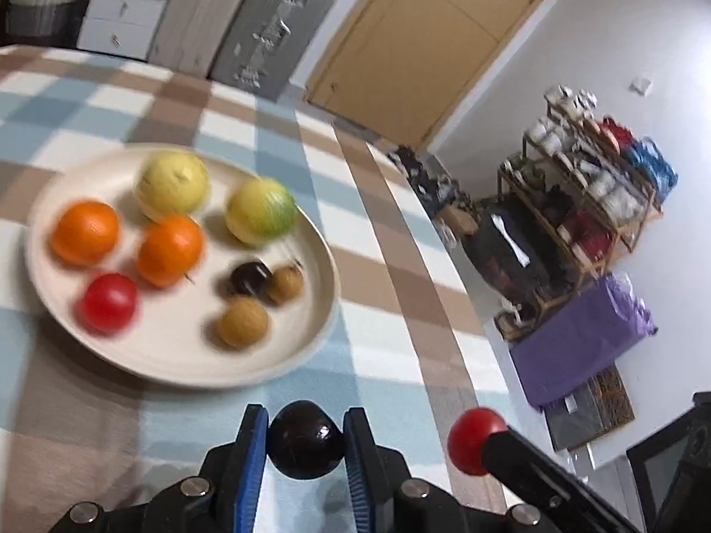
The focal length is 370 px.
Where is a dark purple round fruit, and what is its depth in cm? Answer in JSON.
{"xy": [305, 449], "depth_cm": 11.4}
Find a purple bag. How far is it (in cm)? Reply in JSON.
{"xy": [580, 335], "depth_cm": 104.6}
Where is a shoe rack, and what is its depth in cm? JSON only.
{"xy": [580, 186], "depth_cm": 105.8}
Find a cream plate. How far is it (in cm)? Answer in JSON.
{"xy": [310, 341], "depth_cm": 20.9}
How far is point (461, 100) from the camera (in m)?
2.001
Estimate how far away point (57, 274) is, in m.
0.169
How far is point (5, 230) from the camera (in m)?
0.171
